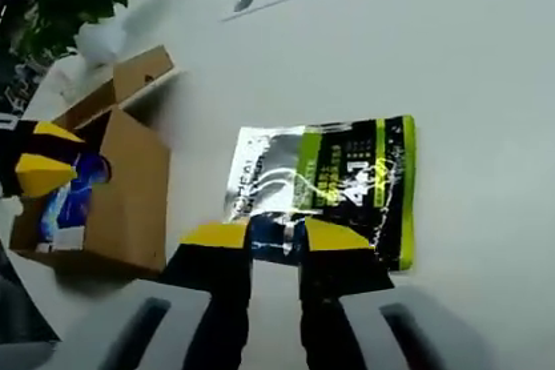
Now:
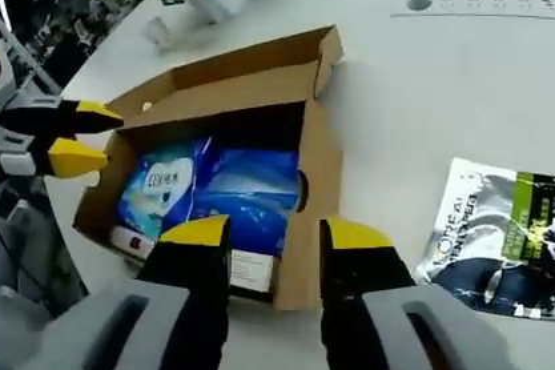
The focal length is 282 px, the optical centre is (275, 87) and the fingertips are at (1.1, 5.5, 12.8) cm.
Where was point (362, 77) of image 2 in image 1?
[189, 81]
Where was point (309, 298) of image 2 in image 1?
[128, 256]
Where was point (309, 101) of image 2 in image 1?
[114, 111]
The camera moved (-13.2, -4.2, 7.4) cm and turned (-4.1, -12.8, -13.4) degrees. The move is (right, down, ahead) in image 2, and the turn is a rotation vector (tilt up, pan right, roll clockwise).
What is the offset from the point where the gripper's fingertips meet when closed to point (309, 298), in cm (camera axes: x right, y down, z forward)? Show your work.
Same point in image 1: (128, 256)
Lens distortion: too large to triangulate
Estimated depth: about 14.5 cm
Right of the camera: about 2.2 cm
Down from the camera: about 13.8 cm
From the fingertips = (right, down, depth) - fingertips = (2.2, 13.8, 14.5) - (1.1, 5.5, 12.8) = (1.1, 8.3, 1.7) cm
Between the fingers? no
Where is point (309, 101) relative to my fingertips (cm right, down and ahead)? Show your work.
Same point in image 1: (114, 111)
Lens distortion: too large to triangulate
Estimated depth: about 21.5 cm
Right of the camera = (x - centre x) * depth / focal length = (309 - 275) * 21.5 / 282 = 2.6 cm
Down from the camera = (y - centre y) * depth / focal length = (101 - 87) * 21.5 / 282 = 1.1 cm
From the fingertips = (right, down, depth) - fingertips = (2.6, 1.1, 21.5) - (1.1, 5.5, 12.8) = (1.5, -4.4, 8.7) cm
Between the fingers? no
